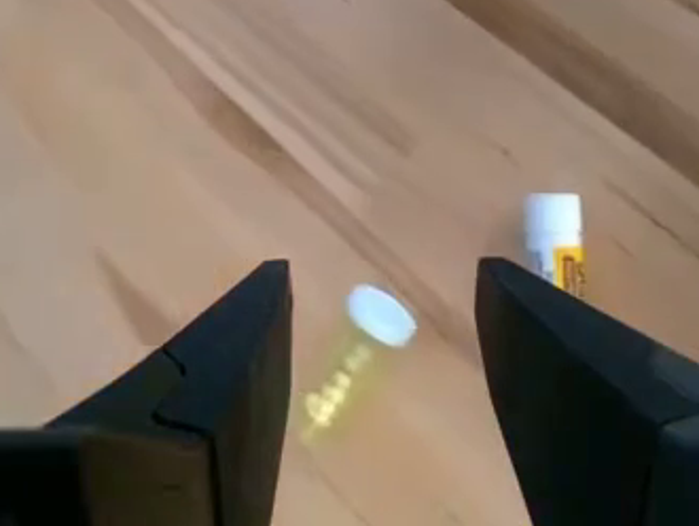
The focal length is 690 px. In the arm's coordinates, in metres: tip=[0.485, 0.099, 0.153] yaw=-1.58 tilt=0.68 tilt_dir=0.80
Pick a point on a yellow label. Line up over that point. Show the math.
Yellow label: pixel (566, 253)
Where the gripper would land: (571, 257)
Gap right in the image ≈ -0.002 m
Gap up in the image ≈ 0.002 m
Image right, in the arm's axes = (cos(yaw), sin(yaw)) = (cos(-1.58), sin(-1.58)) = (-0.009, -1.000)
Image up, in the arm's axes = (-sin(yaw), cos(yaw)) = (1.000, -0.009)
Move = gap right × image right + gap up × image up = -0.002 × (-0.009, -1.000) + 0.002 × (1.000, -0.009) = (0.002, 0.002) m
Target = tip + move = (0.485, 0.099) + (0.002, 0.002) = (0.487, 0.101) m
Length of the move = √(0.002² + 0.002²) = 0.003 m
Lined up before moving (within 0.02 m)? 0.003 < 0.02, so yes
